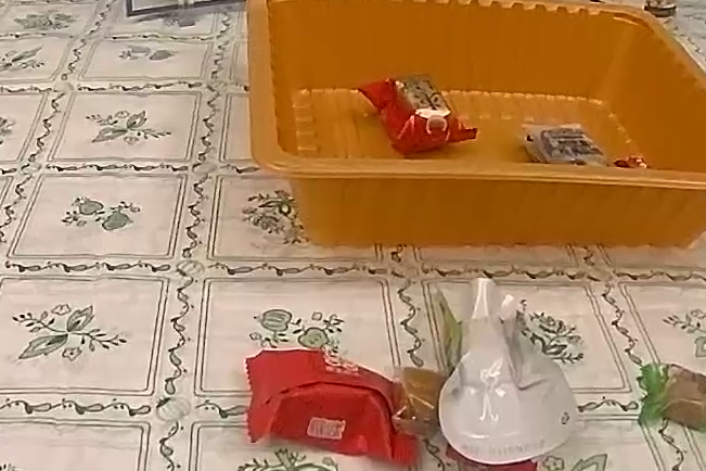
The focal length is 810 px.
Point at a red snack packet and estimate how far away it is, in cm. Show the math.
Location: (317, 401)
Edges: (325, 448), (339, 359)
Size in pixels = √((339 - 325)² + (448 - 359)²) = 90 px
Real size ≈ 3.3 cm
Depth = focal length · real size / size in pixels = 810 · 3.3 / 90 = 29.7 cm
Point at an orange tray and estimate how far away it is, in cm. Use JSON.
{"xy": [510, 63], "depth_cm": 50.7}
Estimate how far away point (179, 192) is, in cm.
40.4
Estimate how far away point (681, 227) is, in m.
0.409
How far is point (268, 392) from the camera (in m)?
0.291
